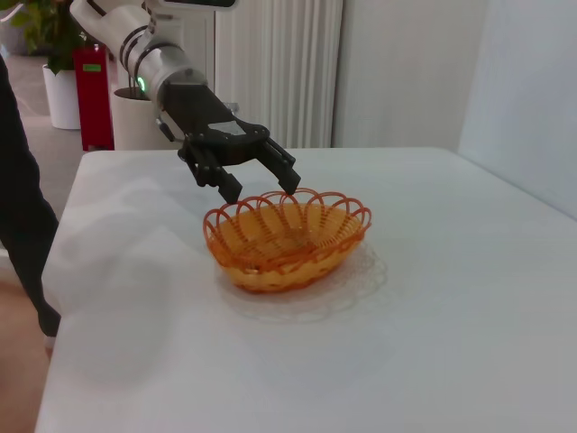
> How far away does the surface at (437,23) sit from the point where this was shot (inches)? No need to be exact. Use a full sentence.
From the lens, the surface at (437,23) is about 39 inches away.
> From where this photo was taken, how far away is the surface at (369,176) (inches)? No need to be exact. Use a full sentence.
Looking through the camera, the surface at (369,176) is about 31 inches away.
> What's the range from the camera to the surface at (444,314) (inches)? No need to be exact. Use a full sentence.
Along the camera's viewing axis, the surface at (444,314) is 18 inches out.
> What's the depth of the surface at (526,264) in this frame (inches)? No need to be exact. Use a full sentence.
The surface at (526,264) lies at roughly 22 inches from the camera.
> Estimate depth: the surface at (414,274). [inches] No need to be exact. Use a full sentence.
In this image, the depth of the surface at (414,274) is roughly 21 inches.
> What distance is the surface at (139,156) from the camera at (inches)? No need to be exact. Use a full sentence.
The camera's distance to the surface at (139,156) comes out to 32 inches.
